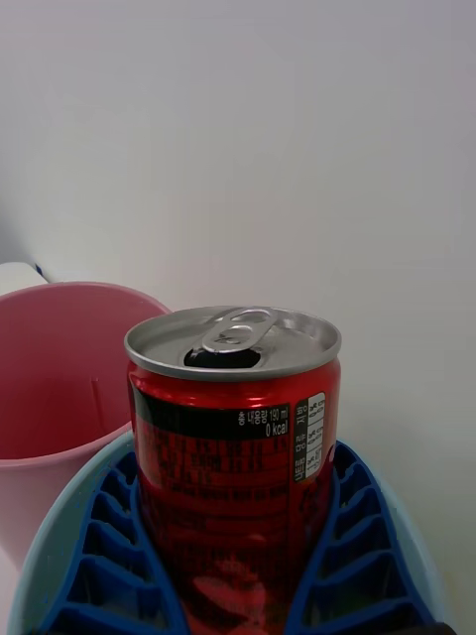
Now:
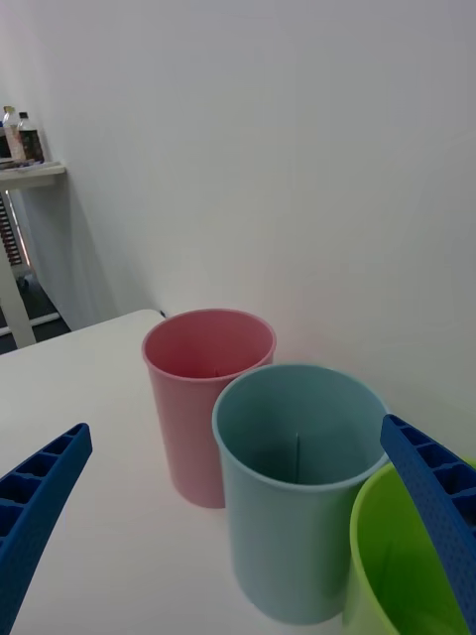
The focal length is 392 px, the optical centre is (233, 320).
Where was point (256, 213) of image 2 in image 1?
[157, 127]
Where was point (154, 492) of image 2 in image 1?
out of view
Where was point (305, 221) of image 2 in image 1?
[239, 142]
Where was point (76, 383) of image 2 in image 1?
out of view
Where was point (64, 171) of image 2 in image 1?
out of view
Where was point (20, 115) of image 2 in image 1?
out of view
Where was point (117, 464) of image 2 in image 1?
out of view
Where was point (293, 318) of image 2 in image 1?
[215, 299]
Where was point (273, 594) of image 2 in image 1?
out of view
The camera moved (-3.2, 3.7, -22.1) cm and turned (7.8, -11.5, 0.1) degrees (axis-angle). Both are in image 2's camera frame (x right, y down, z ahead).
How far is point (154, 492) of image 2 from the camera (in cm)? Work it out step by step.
In image 1: out of view, so can't triangulate
Estimated depth ≈ 54.5 cm
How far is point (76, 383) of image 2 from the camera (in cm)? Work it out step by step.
In image 1: out of view, so can't triangulate
Estimated depth ≈ 77.0 cm
